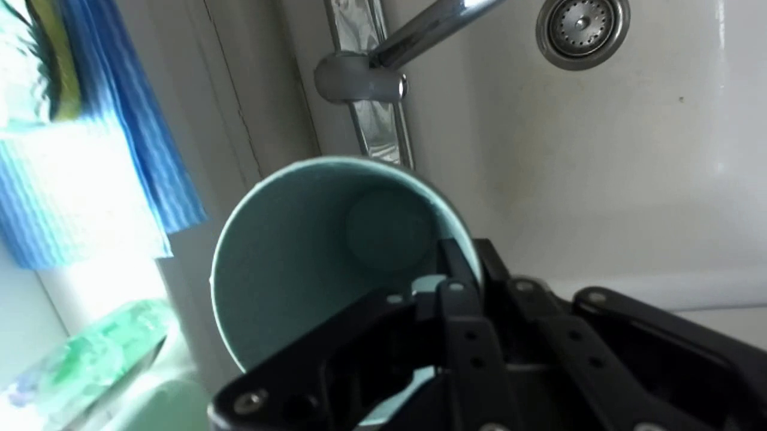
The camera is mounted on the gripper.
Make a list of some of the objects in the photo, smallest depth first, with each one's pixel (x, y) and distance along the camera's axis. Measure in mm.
1. blue cloth: [112, 180], 280 mm
2. chrome faucet: [340, 76], 419 mm
3. metal sink drain: [572, 35], 598 mm
4. white sink: [641, 173], 619 mm

